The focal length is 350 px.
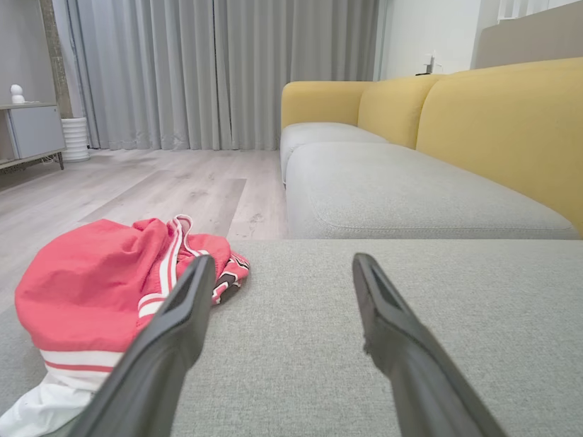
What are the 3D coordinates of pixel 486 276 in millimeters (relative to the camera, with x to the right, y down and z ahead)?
(215, 64, 379)

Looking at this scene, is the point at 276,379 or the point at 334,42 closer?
the point at 276,379

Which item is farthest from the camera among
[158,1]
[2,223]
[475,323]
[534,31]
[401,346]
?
[158,1]

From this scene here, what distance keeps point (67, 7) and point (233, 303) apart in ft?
13.906

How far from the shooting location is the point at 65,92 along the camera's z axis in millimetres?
2950

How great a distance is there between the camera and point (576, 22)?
1182mm

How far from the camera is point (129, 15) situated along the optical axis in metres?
3.396

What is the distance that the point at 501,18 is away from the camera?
173.0 centimetres

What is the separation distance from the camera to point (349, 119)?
2896 millimetres

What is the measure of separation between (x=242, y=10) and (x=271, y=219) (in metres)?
2.689

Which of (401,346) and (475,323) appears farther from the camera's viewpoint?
(475,323)

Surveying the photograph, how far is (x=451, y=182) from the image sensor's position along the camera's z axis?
0.883 meters

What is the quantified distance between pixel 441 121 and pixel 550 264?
3.936ft

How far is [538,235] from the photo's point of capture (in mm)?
687

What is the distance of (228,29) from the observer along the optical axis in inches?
137.54

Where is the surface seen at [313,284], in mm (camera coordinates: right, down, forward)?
(24, 70, 360)

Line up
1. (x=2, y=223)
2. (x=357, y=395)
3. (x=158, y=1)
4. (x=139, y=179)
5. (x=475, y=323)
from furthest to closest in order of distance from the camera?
(x=158, y=1) > (x=139, y=179) > (x=2, y=223) > (x=475, y=323) > (x=357, y=395)

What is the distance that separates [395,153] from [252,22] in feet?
9.364

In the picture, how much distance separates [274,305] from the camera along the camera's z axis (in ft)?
1.062

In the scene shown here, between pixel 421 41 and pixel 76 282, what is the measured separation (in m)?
2.732

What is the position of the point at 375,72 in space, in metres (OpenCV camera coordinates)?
(0.850, -1.479, 3.598)

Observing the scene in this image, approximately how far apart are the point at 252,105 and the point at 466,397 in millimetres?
3895

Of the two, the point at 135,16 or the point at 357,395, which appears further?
the point at 135,16
